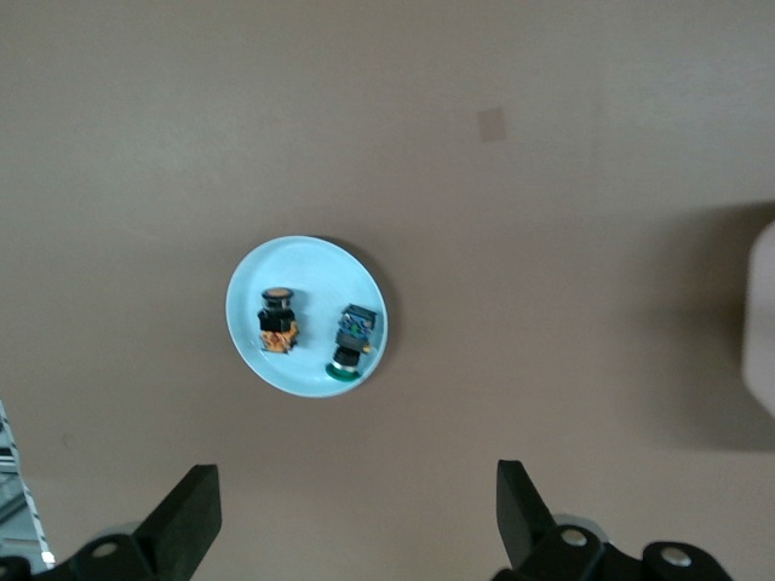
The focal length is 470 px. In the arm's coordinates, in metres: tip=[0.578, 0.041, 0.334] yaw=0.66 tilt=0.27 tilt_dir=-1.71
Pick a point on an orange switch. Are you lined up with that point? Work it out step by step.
Orange switch: at (276, 323)
Spot straight below the gripper: (445, 266)
Gap right in the image ≈ -0.176 m
Gap up in the image ≈ -0.059 m
Image right, in the arm's axes = (cos(yaw), sin(yaw)) = (cos(0.66), sin(0.66)) = (0.790, 0.613)
Image up, in the arm's axes = (-sin(yaw), cos(yaw)) = (-0.613, 0.790)
Move = gap right · image right + gap up · image up = -0.176 · (0.790, 0.613) + (-0.059) · (-0.613, 0.790) = (-0.103, -0.154) m
Target = tip + move = (0.578, 0.041) + (-0.103, -0.154) = (0.475, -0.113) m
Length of the move = √((-0.103)² + (-0.154)²) = 0.185 m
Lined up (within 0.02 m)? 0.185 ≥ 0.02, so no
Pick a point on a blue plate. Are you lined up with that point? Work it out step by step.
Blue plate: at (248, 321)
Spot straight below the gripper: (445, 266)
Gap right in the image ≈ -0.224 m
Gap up in the image ≈ -0.069 m
Image right, in the arm's axes = (cos(yaw), sin(yaw)) = (cos(0.66), sin(0.66)) = (0.790, 0.613)
Image up, in the arm's axes = (-sin(yaw), cos(yaw)) = (-0.613, 0.790)
Move = gap right · image right + gap up · image up = -0.224 · (0.790, 0.613) + (-0.069) · (-0.613, 0.790) = (-0.135, -0.192) m
Target = tip + move = (0.578, 0.041) + (-0.135, -0.192) = (0.443, -0.151) m
Length of the move = √((-0.135)² + (-0.192)²) = 0.235 m
Lined up (within 0.02 m)? 0.235 ≥ 0.02, so no
